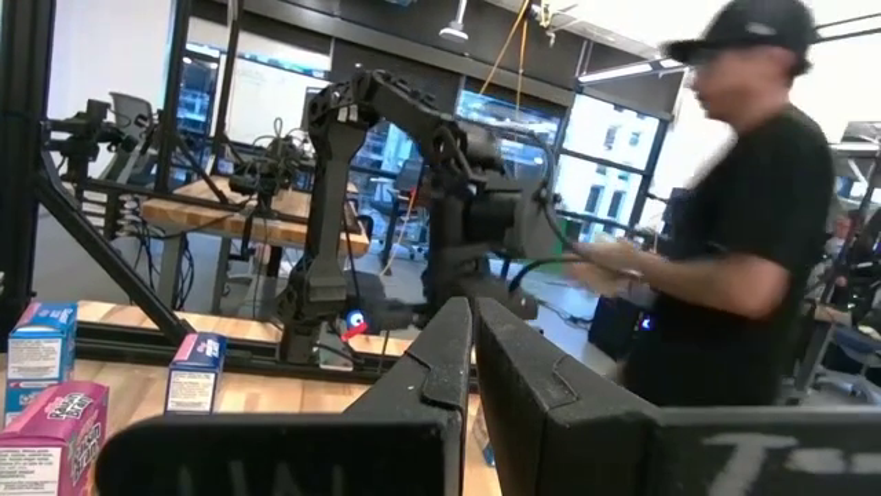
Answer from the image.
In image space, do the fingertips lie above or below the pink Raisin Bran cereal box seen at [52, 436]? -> above
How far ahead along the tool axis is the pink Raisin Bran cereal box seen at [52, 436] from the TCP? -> roughly 14.1 cm
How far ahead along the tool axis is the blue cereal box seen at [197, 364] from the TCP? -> roughly 26.6 cm
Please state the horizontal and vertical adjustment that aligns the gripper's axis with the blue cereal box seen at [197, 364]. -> 24.4 cm to the left and 20.3 cm down
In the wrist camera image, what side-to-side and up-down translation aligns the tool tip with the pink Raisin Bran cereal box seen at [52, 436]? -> 27.3 cm to the left and 17.2 cm down
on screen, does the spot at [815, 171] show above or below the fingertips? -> above
